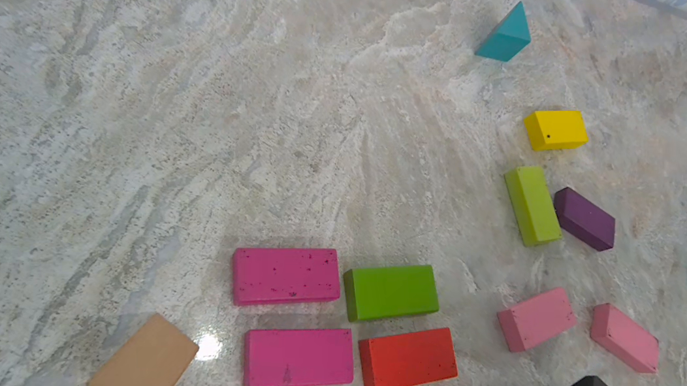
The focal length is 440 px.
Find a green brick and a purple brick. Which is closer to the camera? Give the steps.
Green brick: pixel (394, 291), depth ≈ 27.7 cm
Purple brick: pixel (582, 218), depth ≈ 37.5 cm
Compare the depths: 27.7 < 37.5
Closer to the camera: green brick
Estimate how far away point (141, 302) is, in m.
0.229
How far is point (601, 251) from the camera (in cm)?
39.4
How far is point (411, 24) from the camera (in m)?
0.373
